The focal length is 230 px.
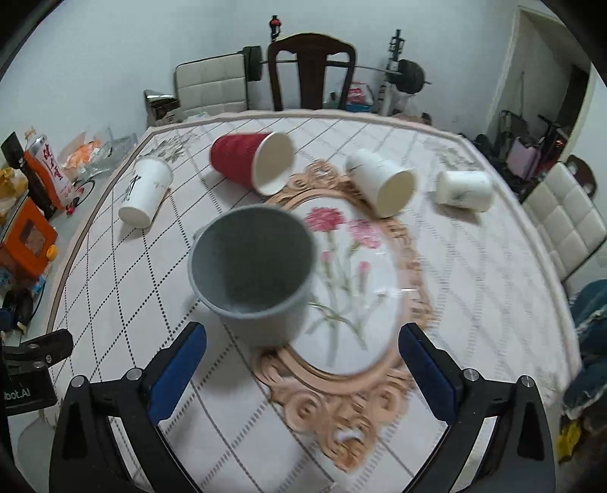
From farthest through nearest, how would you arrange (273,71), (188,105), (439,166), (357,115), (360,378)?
(188,105)
(273,71)
(357,115)
(439,166)
(360,378)

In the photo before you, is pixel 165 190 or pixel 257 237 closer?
pixel 257 237

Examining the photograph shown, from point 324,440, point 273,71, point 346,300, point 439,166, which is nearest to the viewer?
point 324,440

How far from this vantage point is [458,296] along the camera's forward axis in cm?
24.0

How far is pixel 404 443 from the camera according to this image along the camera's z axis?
0.15 m

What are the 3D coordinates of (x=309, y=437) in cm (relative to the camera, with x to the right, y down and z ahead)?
(0.7, 15.8, 16.1)

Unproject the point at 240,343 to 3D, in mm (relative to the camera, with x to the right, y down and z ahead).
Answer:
(-59, 82, 209)

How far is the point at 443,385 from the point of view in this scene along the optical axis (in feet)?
0.22

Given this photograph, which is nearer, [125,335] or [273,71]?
[125,335]

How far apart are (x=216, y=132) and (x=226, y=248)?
40.8 cm

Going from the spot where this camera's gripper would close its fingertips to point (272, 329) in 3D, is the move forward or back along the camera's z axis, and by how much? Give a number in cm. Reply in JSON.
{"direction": "forward", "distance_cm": 2.4}

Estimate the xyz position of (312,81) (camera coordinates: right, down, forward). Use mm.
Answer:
(53, -847, 894)

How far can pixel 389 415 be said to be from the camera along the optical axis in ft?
0.56

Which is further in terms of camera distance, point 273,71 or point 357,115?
point 273,71

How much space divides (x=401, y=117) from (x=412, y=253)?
1995 millimetres

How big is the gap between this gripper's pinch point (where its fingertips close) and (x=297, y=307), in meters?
0.02

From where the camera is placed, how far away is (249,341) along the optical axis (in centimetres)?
19.2

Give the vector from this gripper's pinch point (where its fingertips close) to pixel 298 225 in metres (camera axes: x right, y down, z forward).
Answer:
(-0.003, -0.058, 0.029)

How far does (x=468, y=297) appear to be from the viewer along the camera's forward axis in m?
0.24

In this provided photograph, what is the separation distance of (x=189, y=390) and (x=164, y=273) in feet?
0.46

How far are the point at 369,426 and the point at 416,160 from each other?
45.7 cm

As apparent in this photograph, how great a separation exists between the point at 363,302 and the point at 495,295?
20.5 cm

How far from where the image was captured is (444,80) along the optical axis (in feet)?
5.16

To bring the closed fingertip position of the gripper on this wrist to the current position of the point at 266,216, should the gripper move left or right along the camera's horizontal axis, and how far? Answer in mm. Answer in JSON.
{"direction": "left", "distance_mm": 26}

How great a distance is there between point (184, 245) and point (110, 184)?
0.30 m

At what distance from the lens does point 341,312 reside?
9.05 inches

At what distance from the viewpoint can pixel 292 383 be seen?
190 millimetres
